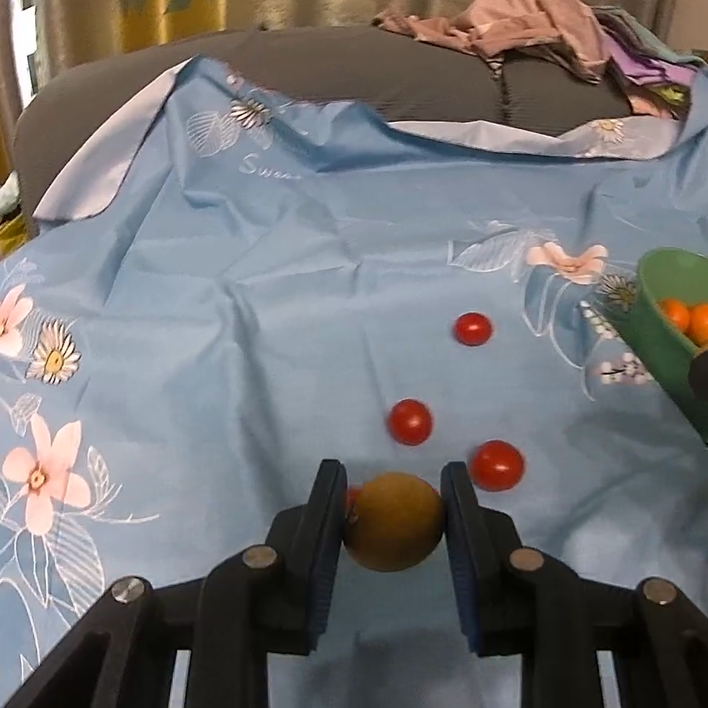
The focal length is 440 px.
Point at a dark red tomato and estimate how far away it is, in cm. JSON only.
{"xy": [495, 466], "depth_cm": 24.4}
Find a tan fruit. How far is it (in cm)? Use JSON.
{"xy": [395, 524], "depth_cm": 10.1}
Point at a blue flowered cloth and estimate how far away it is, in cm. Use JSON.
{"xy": [251, 268], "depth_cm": 35.1}
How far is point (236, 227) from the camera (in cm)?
42.2
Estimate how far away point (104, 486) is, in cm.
22.6
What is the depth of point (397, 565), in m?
0.10
